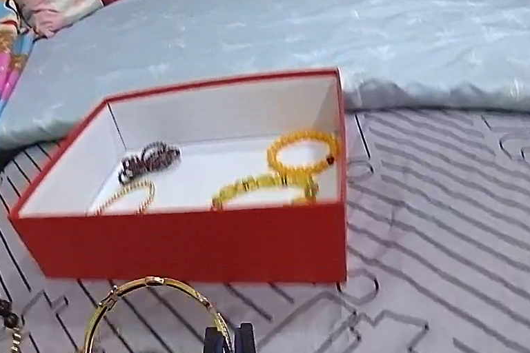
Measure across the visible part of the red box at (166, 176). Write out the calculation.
True span ≈ 24.8 cm
Edges: (35, 177), (345, 176)
Span in the image = √((345 - 35)² + (177 - 176)²) = 310 px
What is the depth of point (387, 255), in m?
0.264
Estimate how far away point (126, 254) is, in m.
0.275
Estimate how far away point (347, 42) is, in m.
0.457
